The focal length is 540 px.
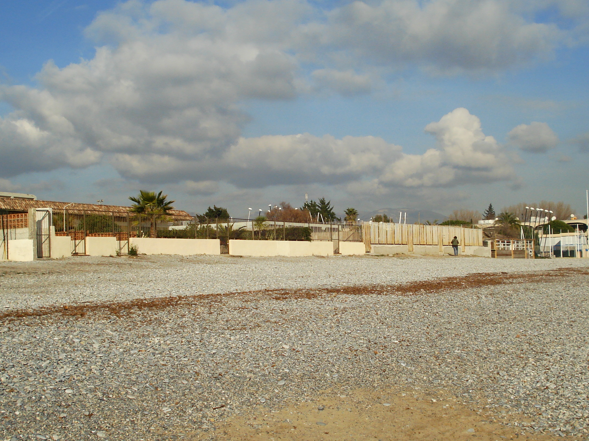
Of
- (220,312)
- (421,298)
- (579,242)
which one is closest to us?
(220,312)

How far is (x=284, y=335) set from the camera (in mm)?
9118

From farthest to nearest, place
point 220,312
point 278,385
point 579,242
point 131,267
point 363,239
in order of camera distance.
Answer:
point 579,242, point 363,239, point 131,267, point 220,312, point 278,385

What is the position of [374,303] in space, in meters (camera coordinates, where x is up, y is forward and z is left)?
(-2.01, 12.93, -1.94)

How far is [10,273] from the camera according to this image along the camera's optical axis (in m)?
18.0

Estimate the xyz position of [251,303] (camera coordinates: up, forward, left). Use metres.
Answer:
(-1.90, 12.32, 0.98)

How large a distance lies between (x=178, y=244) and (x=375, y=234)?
54.3 ft

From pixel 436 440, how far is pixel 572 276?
2153cm

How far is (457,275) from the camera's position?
22.3 metres

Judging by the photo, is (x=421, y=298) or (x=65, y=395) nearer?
(x=65, y=395)

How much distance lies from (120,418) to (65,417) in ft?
1.72

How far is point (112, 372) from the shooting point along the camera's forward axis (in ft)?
22.5

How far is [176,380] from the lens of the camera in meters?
6.65

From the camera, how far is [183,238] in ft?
102

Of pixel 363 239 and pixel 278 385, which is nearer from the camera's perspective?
pixel 278 385

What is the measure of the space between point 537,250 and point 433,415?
53119mm

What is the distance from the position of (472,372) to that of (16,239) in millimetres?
23251

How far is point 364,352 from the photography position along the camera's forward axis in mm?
8243

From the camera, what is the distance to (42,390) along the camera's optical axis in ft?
20.0

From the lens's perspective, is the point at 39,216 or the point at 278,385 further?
the point at 39,216

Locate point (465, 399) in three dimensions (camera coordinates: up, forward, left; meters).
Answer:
(-2.10, 6.25, -2.00)

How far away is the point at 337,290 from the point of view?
1541cm

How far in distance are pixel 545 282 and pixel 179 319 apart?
604 inches
